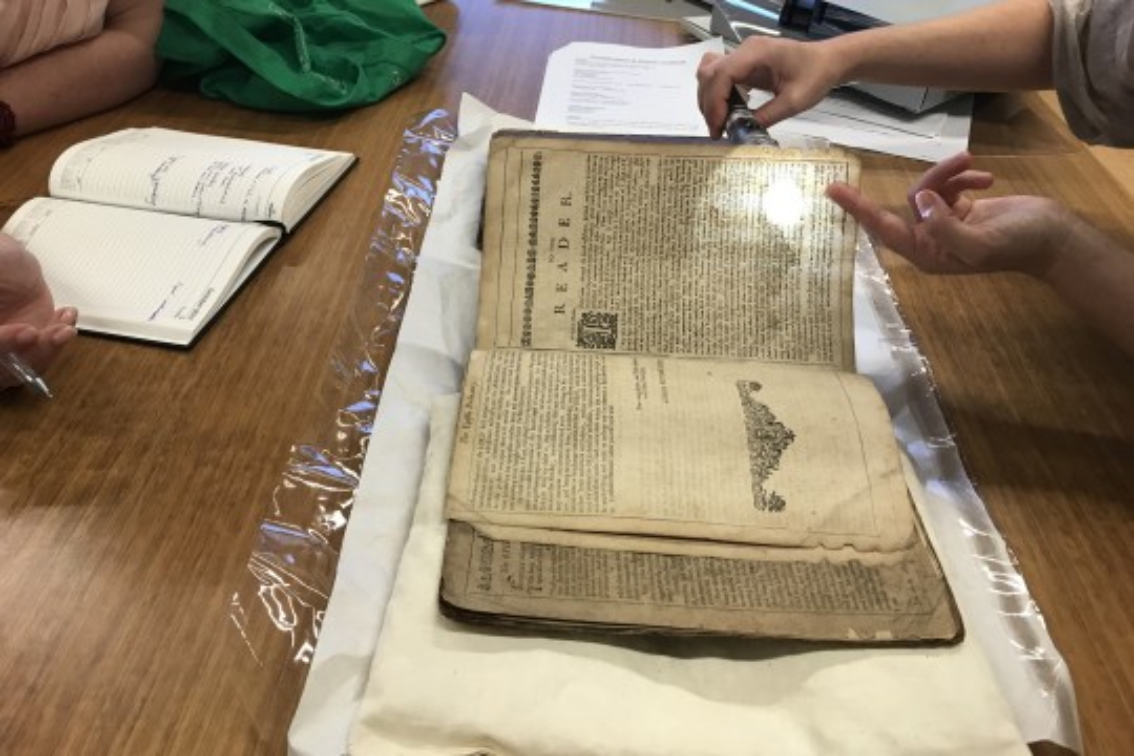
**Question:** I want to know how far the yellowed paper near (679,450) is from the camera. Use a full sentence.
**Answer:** The yellowed paper near (679,450) appears at a camera distance of 27.9 inches.

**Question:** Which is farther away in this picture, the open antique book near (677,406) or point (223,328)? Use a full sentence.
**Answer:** Between the open antique book near (677,406) and point (223,328), the object deeper in the scene is point (223,328).

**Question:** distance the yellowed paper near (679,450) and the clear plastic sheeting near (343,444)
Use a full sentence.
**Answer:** The clear plastic sheeting near (343,444) lies at a distance from the yellowed paper near (679,450) of about 8.8 inches.

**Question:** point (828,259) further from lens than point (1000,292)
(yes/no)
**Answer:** No.

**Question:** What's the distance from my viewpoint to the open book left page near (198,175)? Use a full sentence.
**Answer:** The camera sees the open book left page near (198,175) at a depth of 38.1 inches.

